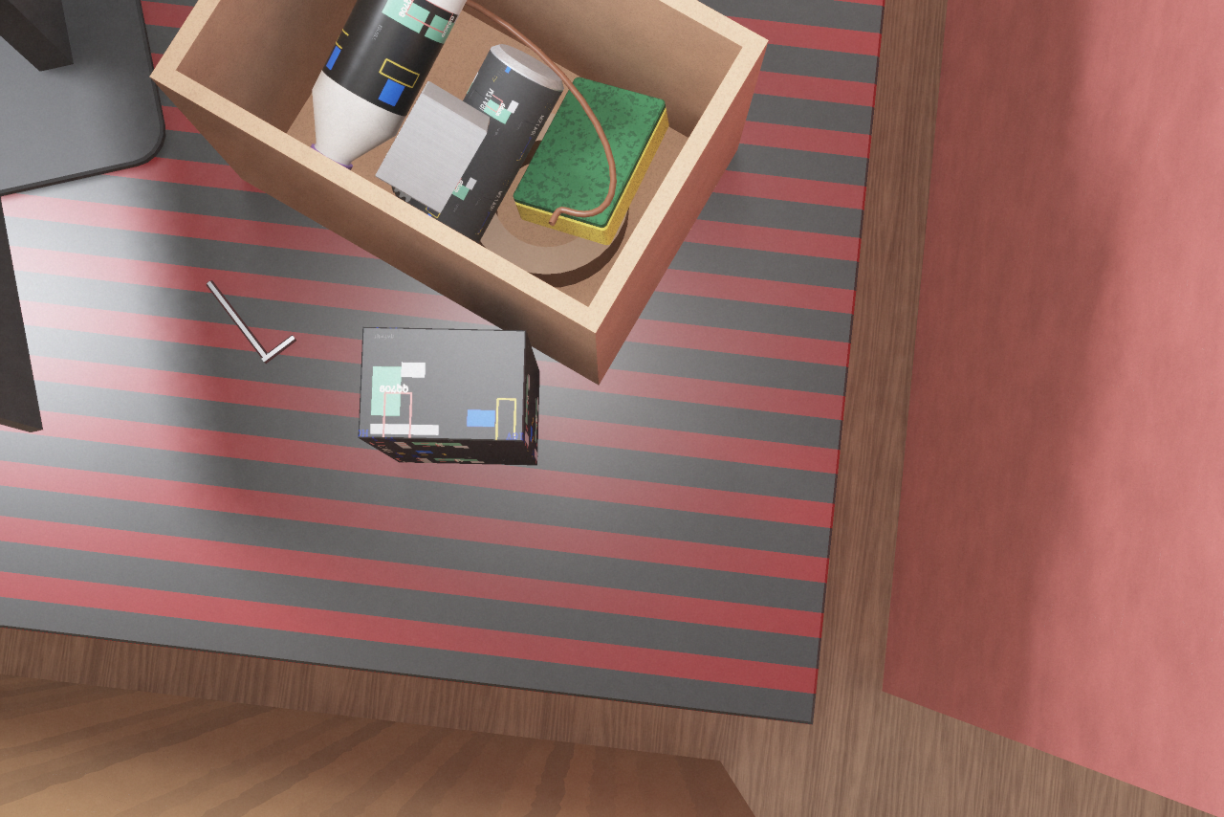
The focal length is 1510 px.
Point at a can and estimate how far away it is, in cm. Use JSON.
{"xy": [508, 140], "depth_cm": 95.6}
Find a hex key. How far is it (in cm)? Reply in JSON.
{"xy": [247, 330], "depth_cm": 107.6}
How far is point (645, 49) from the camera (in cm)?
97.0
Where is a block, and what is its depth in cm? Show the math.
Position in the image: (433, 147)
Edge pixels: (401, 128), (467, 166)
Size in the image = sqrt((467 - 401)**2 + (166 - 128)**2) = 76 px
True size ~ 4.5 cm
Distance from the camera = focal length * true size / size in the image = 1510 * 4.5 / 76 = 89.4 cm
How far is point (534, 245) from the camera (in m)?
1.085
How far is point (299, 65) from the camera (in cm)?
104.9
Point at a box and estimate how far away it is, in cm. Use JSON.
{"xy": [449, 395], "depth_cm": 89.9}
